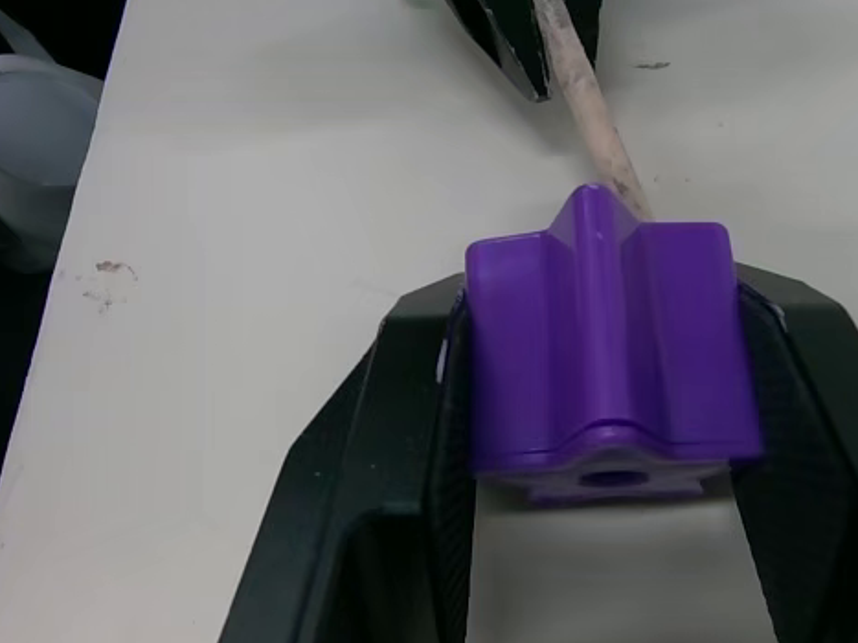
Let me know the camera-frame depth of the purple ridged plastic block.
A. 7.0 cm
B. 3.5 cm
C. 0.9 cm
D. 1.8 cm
A. 7.0 cm
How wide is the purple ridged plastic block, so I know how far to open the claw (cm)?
2.9 cm
